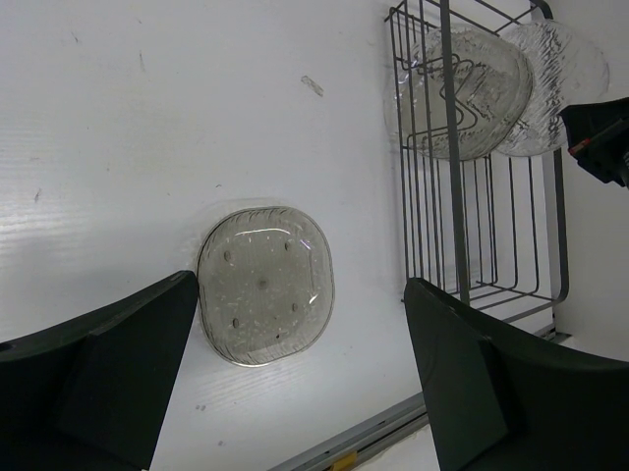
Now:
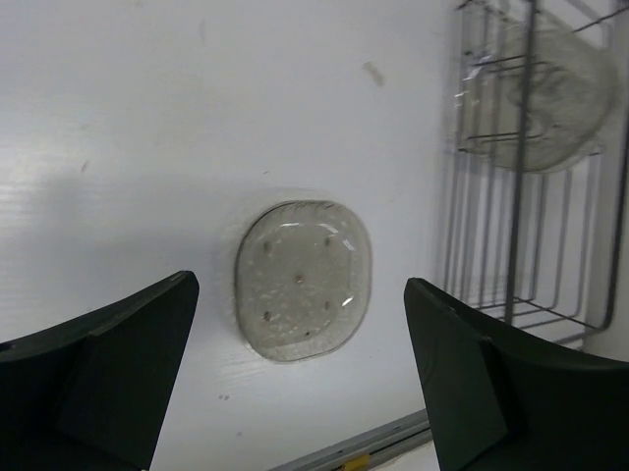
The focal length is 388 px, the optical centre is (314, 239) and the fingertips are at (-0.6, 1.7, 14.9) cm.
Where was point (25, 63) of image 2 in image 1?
out of view
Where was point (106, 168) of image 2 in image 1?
[60, 195]
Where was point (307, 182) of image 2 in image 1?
[258, 190]
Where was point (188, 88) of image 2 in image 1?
[134, 115]
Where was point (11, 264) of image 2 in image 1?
out of view
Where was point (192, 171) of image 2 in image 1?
[144, 191]
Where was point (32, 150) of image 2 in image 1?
out of view
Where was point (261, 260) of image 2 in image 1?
[222, 269]
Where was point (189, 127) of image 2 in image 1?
[138, 150]
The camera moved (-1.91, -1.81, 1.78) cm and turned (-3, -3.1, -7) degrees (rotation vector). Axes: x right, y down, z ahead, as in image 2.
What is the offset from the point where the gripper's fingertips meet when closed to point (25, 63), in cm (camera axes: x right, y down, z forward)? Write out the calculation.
Same point in image 1: out of view, so can't triangulate
Depth by eye ≈ 23.3 cm
Right of the camera ≈ -17.7 cm
Down from the camera ≈ -10.7 cm
Offset = (right, down, depth) - fingertips = (-17.7, -10.7, 23.3) - (-0.6, 1.7, 14.9) = (-17.1, -12.4, 8.4) cm
Between the fingers? no
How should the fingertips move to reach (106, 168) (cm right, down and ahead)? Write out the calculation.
Same point in image 1: (60, 195)
Lens distortion: small
With the camera's turn undone = (60, 195) rotated by (3, 3.1, 7) degrees = (95, 147)
Disparity in y = 147 - 168 = -21 px
Pixels from centre = 147 - 239 = -92 px
Depth = (focal length * move down - pixels from centre * move ahead) / disparity = (388 * (-1.81) - (-92) * 1.78) / (-21) = (-702.28 - (-163.76)) / (-21) = -538.52 / (-21) = 25.6 cm
Right of the camera ≈ -13.9 cm
Down from the camera ≈ -4.7 cm
Offset = (right, down, depth) - fingertips = (-13.9, -4.7, 25.6) - (-0.6, 1.7, 14.9) = (-13.3, -6.4, 10.7) cm
Between the fingers? no
